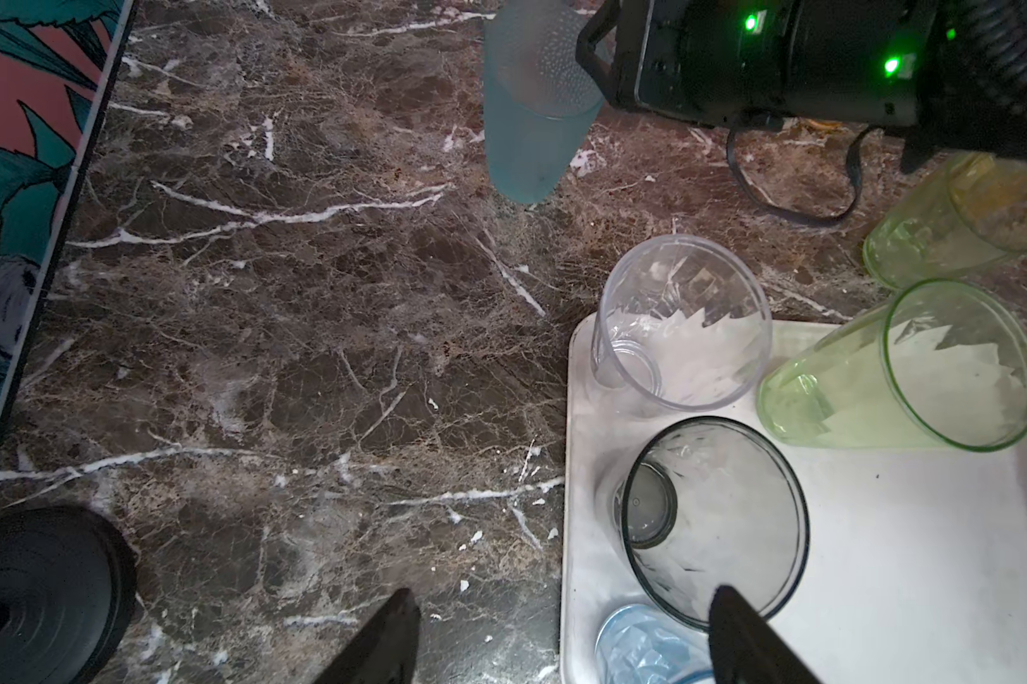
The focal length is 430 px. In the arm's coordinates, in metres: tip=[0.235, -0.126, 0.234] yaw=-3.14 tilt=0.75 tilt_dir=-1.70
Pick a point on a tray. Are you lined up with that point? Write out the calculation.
Tray: pixel (924, 617)
Where the gripper would land if lowered straight down: (523, 529)
Offset right in the image ≈ 0.301 m
Offset up in the image ≈ -0.060 m
Image right, in the arm's axes = (cos(yaw), sin(yaw)) = (cos(-3.14), sin(-3.14)) = (-1.000, -0.002)
Image up, in the arm's axes = (-sin(yaw), cos(yaw)) = (0.002, -1.000)
Move = offset right × image right + offset up × image up = 0.301 × (-1.000, -0.002) + (-0.060) × (0.002, -1.000) = (-0.301, 0.059) m
New position = tip + move = (0.235, -0.126) + (-0.301, 0.059) = (-0.066, -0.067) m
Length of the move = √((-0.301)² + 0.059²) = 0.307 m
Lined up (within 0.02 m)? 0.307 ≥ 0.02, so no
